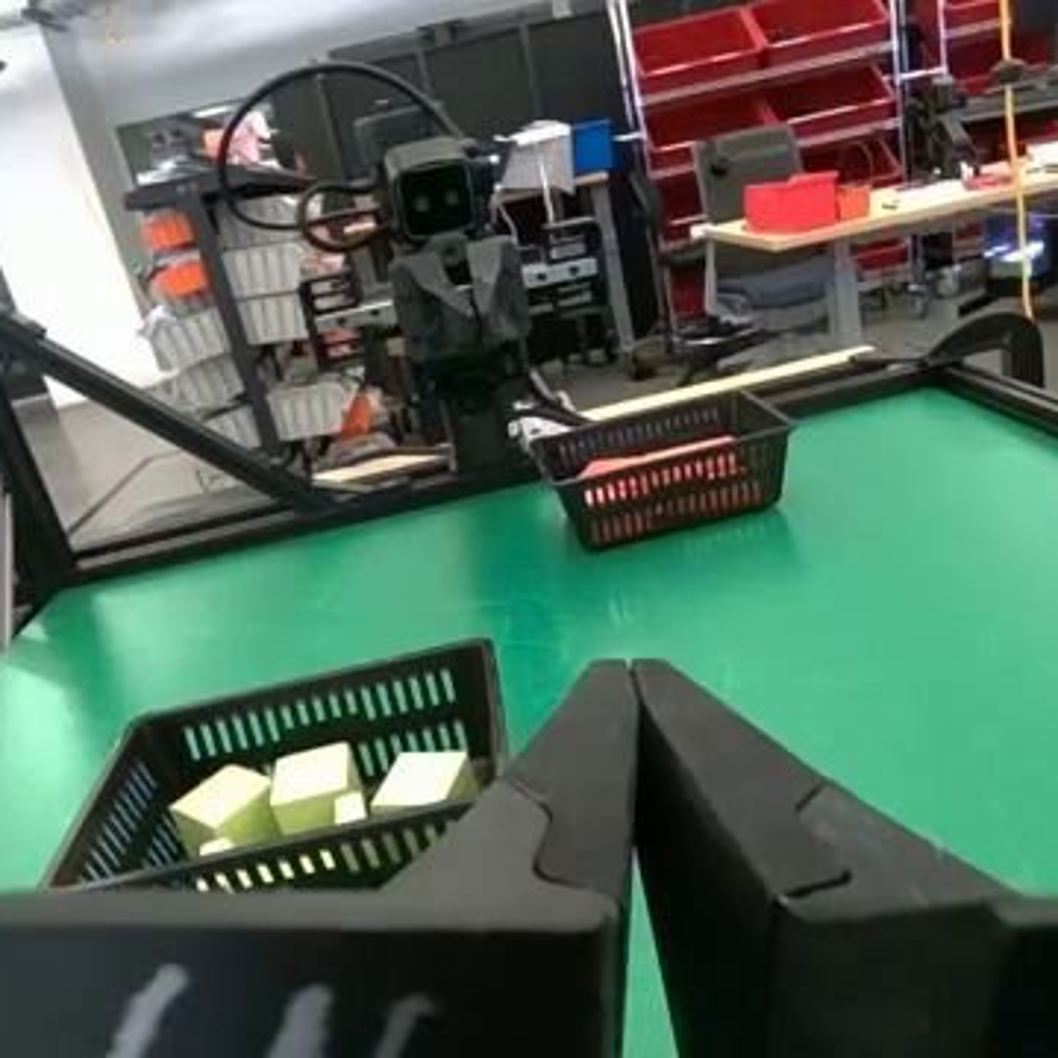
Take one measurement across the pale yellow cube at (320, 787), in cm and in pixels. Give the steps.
Actual size ≈ 3.3 cm
Endpoints: (272, 801), (360, 777)
Size in pixels = √((360 − 272)² + (801 − 777)²) = 91 px
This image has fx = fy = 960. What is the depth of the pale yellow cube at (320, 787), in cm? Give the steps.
Depth = focal length × actual size / size in pixels = 960 × 3.3 / 91 = 34.8 cm
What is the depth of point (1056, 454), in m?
0.583
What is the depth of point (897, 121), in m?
4.331
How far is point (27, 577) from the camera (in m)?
0.722
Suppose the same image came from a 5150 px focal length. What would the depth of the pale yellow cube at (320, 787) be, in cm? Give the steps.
Depth = focal length × actual size / size in pixels = 5150 × 3.3 / 91 = 186.8 cm
